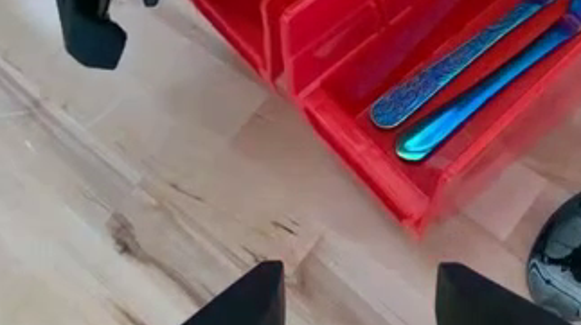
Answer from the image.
how far till the fingertips are even with the slim utensil located at (411, 148)
Measure in centimeters. Digits only.
21
Is the slim utensil located at (411, 148) on the gripper's right or left side?
right
